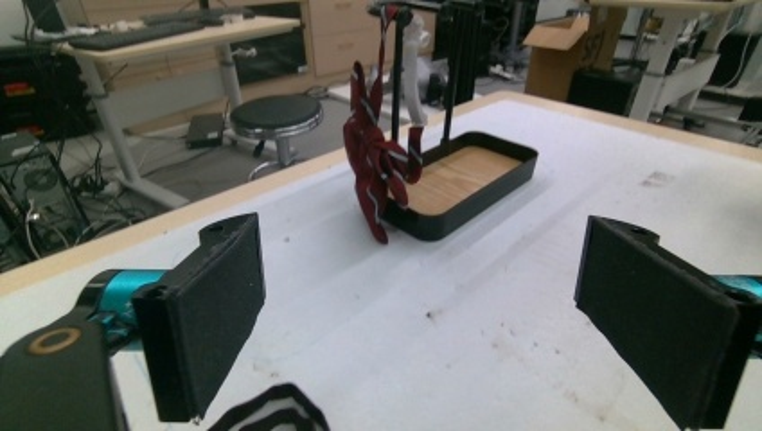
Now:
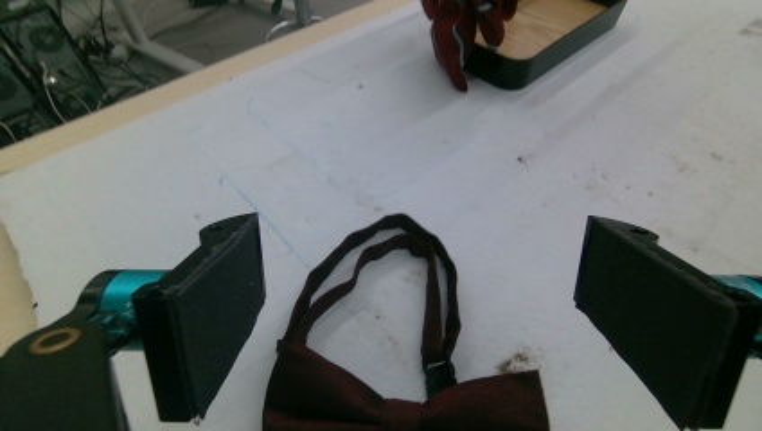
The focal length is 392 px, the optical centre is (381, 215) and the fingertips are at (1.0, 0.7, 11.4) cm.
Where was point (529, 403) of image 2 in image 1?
out of view
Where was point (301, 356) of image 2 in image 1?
out of view
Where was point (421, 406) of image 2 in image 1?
out of view
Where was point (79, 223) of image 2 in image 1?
out of view
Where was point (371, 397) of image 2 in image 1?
out of view
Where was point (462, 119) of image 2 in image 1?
[378, 272]
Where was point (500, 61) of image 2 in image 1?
[416, 216]
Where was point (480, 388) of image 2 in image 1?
out of view
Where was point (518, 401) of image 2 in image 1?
out of view
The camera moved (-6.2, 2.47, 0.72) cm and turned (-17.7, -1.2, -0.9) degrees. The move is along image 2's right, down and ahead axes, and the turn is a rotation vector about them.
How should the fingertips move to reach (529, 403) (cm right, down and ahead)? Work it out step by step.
Match in image 1: out of view, so can't triangulate
Estimated depth ≈ 16.1 cm
Right of the camera = (x − centre x) × depth ÷ focal length = (529 − 381) × 16.1 ÷ 392 = 6.1 cm
Down from the camera = (y − centre y) × depth ÷ focal length = (403 − 215) × 16.1 ÷ 392 = 7.7 cm
Offset = (right, down, depth) − fingertips = (6.1, 7.7, 16.1) − (1.0, 0.7, 11.4) = (5.1, 7.0, 4.7) cm
Would closing now pinch that exact spot? no
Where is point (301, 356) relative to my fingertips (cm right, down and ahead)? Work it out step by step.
Match in image 1: out of view, so can't triangulate
Estimated depth ≈ 17.1 cm
Right of the camera = (x − centre x) × depth ÷ focal length = (301 − 381) × 17.1 ÷ 392 = -3.5 cm
Down from the camera = (y − centre y) × depth ÷ focal length = (356 − 215) × 17.1 ÷ 392 = 6.2 cm
Offset = (right, down, depth) − fingertips = (-3.5, 6.2, 17.1) − (1.0, 0.7, 11.4) = (-4.5, 5.5, 5.7) cm
Would closing now pinch that exact spot? no
